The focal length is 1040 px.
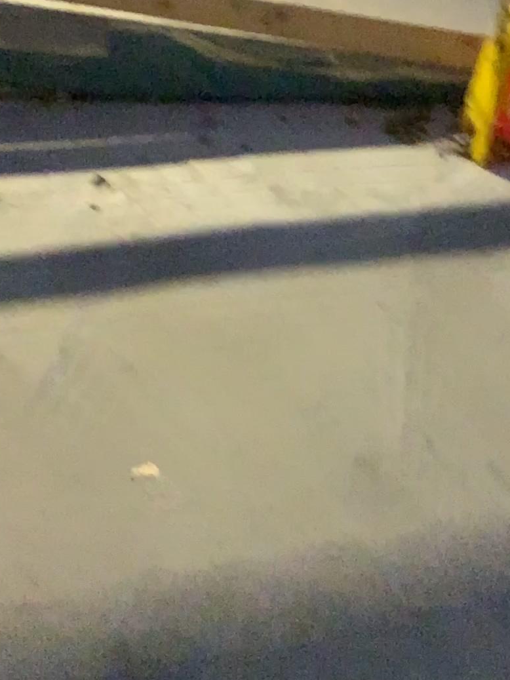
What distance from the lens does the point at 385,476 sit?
1.97 meters

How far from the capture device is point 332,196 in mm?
2880

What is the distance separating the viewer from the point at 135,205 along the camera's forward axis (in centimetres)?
286

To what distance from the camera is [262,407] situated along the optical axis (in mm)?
2157

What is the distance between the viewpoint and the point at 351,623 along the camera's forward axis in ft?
5.62

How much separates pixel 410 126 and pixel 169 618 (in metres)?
1.95

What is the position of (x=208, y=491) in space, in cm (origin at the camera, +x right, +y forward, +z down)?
(-8, 198, 28)

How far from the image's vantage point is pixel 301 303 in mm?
2445

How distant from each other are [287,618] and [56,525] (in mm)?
476

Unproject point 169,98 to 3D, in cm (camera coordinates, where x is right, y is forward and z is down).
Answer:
(-29, 344, -81)

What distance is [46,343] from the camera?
7.87ft

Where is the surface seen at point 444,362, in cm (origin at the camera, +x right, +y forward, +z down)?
(41, 223, 5)

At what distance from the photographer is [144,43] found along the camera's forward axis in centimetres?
342

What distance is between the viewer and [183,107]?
3.38m
